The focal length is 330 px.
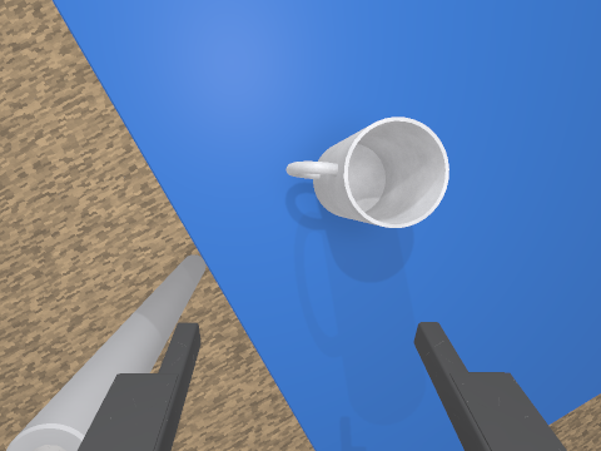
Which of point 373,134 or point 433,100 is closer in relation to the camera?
point 373,134

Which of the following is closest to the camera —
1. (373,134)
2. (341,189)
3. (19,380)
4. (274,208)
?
(341,189)

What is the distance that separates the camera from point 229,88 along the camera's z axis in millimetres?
338

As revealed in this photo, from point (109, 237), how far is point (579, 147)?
4.308ft

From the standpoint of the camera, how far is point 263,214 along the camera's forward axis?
0.36 metres

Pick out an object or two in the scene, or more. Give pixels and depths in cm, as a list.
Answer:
- mug (381, 173): 36.9 cm

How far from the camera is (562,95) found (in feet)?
1.31

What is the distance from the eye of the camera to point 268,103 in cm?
34.6

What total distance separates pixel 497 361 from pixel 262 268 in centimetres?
31.3

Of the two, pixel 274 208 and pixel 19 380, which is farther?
pixel 19 380

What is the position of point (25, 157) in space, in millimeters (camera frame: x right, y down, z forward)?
(-979, -243, 1126)

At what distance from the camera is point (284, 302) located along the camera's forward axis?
369 mm

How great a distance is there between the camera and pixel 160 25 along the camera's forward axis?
0.32 metres

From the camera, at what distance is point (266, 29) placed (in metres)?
0.34

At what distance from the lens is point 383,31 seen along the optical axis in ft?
1.18

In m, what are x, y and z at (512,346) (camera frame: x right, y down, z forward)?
(0.259, 0.148, 0.422)

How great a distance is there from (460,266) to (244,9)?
1.204 feet
